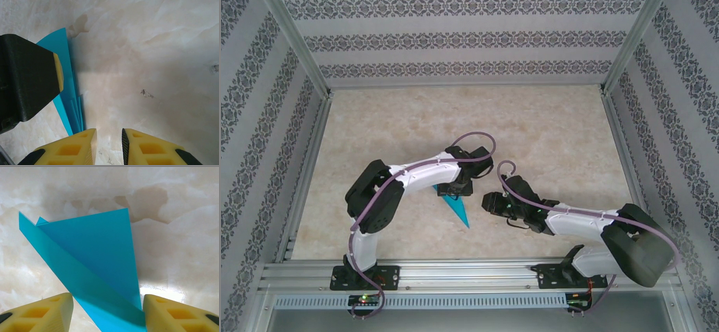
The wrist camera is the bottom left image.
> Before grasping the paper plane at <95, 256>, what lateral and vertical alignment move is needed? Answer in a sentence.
Depth aside, aligning with the paper plane at <95, 256> needs a move of 0.9 cm to the left and 2.4 cm up.
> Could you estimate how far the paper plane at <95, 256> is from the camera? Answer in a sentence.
The photo places the paper plane at <95, 256> at a depth of 10.1 cm.
